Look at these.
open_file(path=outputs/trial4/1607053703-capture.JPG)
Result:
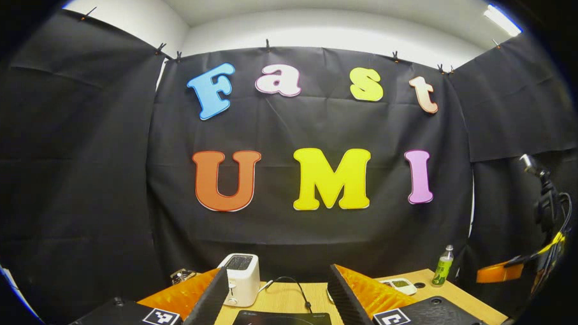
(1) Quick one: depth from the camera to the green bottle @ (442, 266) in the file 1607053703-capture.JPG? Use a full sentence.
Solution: The green bottle @ (442, 266) in the file 1607053703-capture.JPG sits about 56.2 cm away.
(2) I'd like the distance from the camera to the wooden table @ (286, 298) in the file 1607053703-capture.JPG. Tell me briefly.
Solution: Roughly 58.9 cm.
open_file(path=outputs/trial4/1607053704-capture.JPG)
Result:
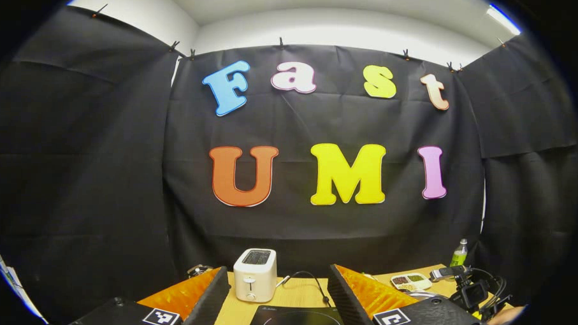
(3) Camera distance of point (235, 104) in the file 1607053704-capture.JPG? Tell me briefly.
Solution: I'd estimate 99.7 cm.
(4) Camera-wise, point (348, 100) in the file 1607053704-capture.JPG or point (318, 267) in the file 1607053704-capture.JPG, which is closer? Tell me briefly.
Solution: The closer one is point (318, 267) in the file 1607053704-capture.JPG.
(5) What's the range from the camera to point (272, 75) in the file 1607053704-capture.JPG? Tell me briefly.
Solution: Its depth is about 103.6 cm.
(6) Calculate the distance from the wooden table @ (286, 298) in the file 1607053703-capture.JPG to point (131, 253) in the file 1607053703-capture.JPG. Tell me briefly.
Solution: 74.6 cm
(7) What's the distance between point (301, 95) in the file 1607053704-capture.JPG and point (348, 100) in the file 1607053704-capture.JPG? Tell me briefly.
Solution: Looks like 25.2 cm.
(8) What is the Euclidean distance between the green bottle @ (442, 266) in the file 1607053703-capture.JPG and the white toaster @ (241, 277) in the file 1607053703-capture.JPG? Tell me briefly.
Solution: roughly 80.5 cm
